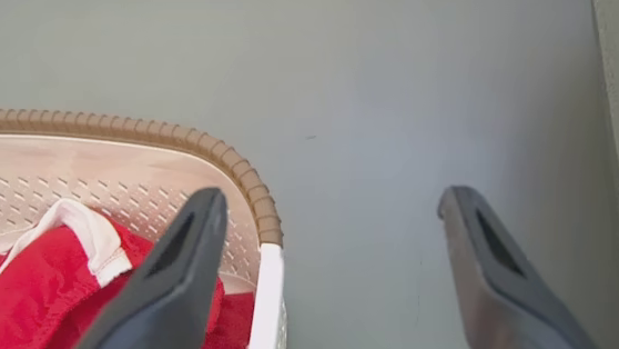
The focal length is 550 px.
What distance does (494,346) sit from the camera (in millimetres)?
83

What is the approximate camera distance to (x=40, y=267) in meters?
0.299

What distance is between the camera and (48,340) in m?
0.275

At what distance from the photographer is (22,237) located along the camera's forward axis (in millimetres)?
318

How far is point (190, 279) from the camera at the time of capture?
0.282ft
